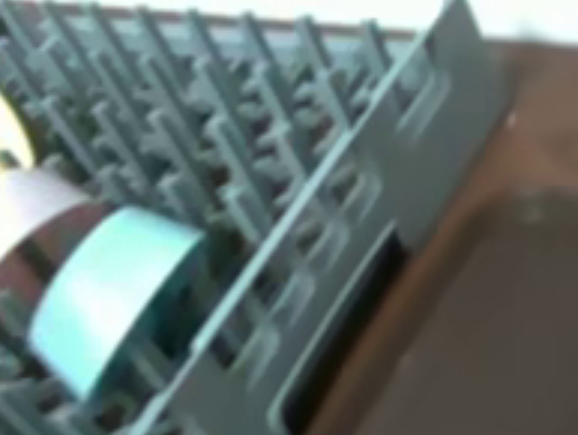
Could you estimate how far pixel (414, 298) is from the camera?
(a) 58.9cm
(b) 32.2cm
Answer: (a)
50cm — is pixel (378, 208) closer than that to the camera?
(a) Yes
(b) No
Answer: (b)
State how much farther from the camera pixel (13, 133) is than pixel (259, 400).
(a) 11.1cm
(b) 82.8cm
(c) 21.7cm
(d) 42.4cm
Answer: (c)
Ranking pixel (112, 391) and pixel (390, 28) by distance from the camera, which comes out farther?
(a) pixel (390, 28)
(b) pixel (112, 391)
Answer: (a)
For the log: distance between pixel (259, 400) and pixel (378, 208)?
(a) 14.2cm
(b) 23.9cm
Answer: (a)
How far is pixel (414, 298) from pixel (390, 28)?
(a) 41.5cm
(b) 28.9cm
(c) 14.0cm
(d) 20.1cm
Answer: (b)
